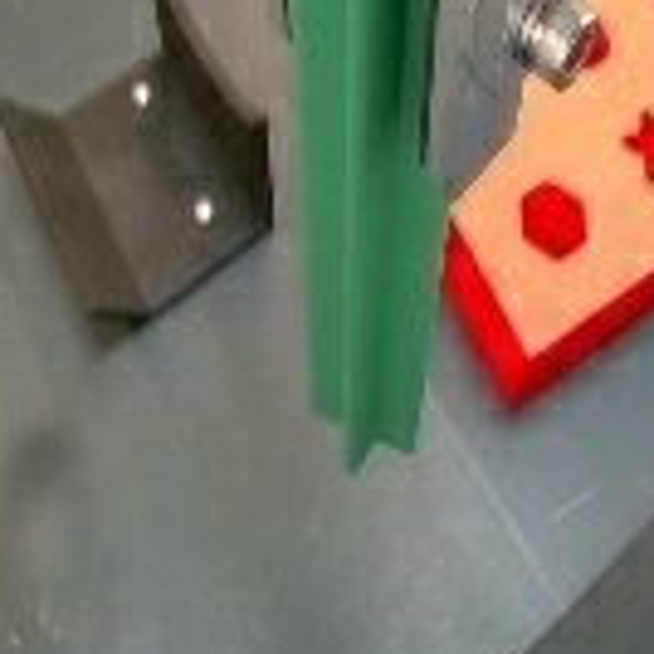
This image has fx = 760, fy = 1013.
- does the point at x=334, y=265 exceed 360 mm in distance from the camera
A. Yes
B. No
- B
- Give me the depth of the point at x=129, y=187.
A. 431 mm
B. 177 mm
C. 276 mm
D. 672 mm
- A
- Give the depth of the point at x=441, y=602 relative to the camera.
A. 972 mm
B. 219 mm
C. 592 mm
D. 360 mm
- D
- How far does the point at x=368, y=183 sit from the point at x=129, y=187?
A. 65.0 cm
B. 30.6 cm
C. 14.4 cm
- B
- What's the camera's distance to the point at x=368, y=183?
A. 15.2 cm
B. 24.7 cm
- A
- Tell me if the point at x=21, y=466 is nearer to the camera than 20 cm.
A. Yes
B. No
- B
